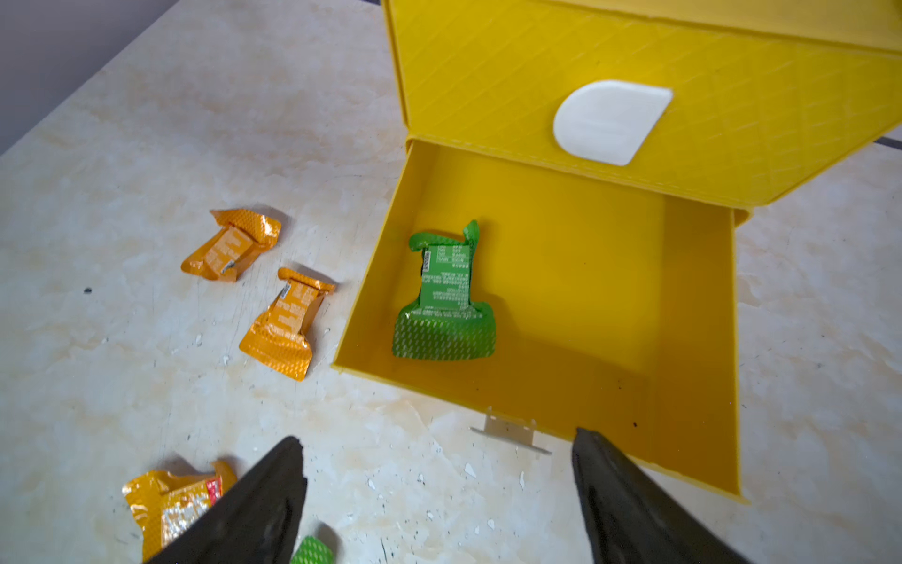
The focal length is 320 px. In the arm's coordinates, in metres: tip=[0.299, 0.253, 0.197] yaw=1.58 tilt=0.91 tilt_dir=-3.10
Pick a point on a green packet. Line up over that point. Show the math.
Green packet: pixel (446, 325)
Spot straight below the gripper: (450, 442)
Offset right in the image ≈ 0.000 m
Offset up in the image ≈ 0.063 m
Image right, in the arm's axes = (cos(yaw), sin(yaw)) = (cos(1.58), sin(1.58)) = (-0.009, 1.000)
Image up, in the arm's axes = (-sin(yaw), cos(yaw)) = (-1.000, -0.009)
Move = offset right × image right + offset up × image up = 0.000 × (-0.009, 1.000) + 0.063 × (-1.000, -0.009) = (-0.063, -0.001) m
Goal = tip + move = (0.299, 0.253) + (-0.063, -0.001) = (0.236, 0.252) m
Length of the move = √((-0.063)² + (-0.001)²) = 0.063 m
Lined up to begin with (within 0.02 m)? 0.063 ≥ 0.02, so no
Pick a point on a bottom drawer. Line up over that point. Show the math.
Bottom drawer: pixel (602, 265)
Spot straight below the gripper: (450, 442)
Offset right in the image ≈ 0.109 m
Offset up in the image ≈ 0.106 m
Image right, in the arm's axes = (cos(yaw), sin(yaw)) = (cos(1.58), sin(1.58)) = (-0.009, 1.000)
Image up, in the arm's axes = (-sin(yaw), cos(yaw)) = (-1.000, -0.009)
Move = offset right × image right + offset up × image up = 0.109 × (-0.009, 1.000) + 0.106 × (-1.000, -0.009) = (-0.107, 0.108) m
Goal = tip + move = (0.299, 0.253) + (-0.107, 0.108) = (0.192, 0.361) m
Length of the move = √((-0.107)² + 0.108²) = 0.152 m
Lined up to begin with (within 0.02 m)? 0.152 ≥ 0.02, so no
